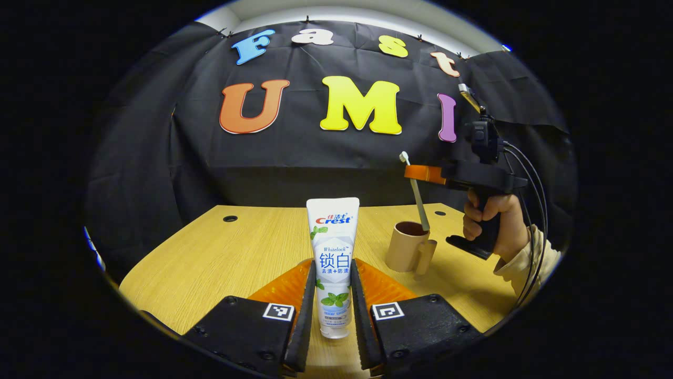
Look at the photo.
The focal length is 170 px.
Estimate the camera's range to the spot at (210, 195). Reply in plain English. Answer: Estimated at 55.9 cm.
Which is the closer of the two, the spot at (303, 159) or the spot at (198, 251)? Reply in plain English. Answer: The spot at (198, 251).
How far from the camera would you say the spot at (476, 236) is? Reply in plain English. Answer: That's 15.8 cm.
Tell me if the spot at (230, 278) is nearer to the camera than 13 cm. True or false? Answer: false
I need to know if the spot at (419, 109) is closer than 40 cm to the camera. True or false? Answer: false
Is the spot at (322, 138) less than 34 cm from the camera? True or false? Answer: false
